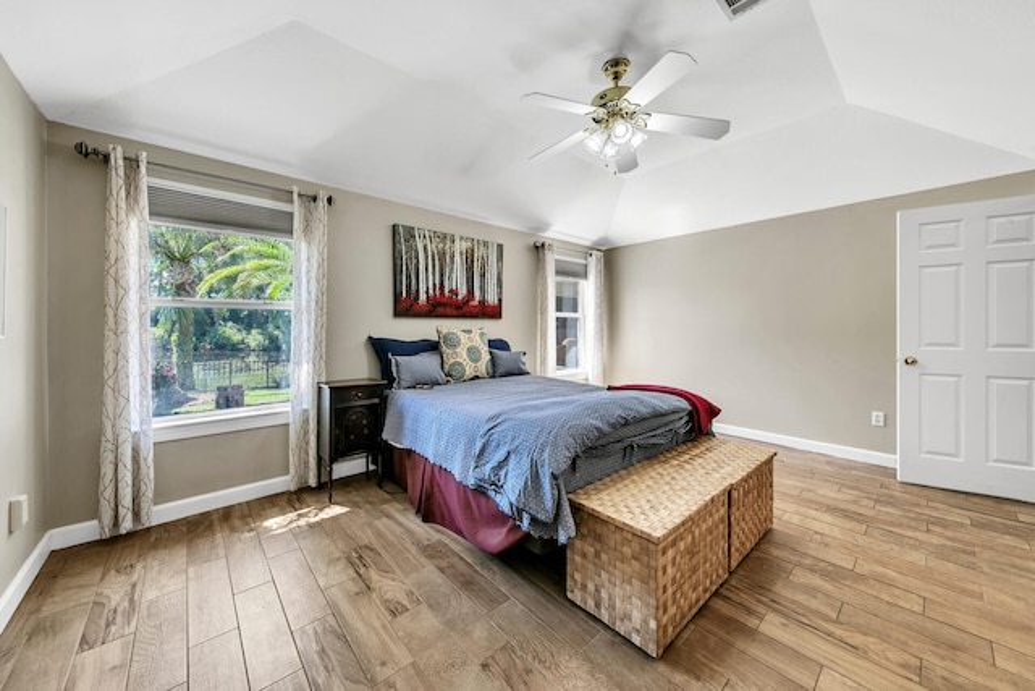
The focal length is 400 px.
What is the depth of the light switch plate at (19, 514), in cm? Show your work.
Edges: (18, 495), (18, 530)
True size ≈ 15.2 cm
Apparent size = 530 − 495 = 35 px
Distance = focal length × true size ÷ apparent size = 400 × 15.2 ÷ 35 = 173.7 cm
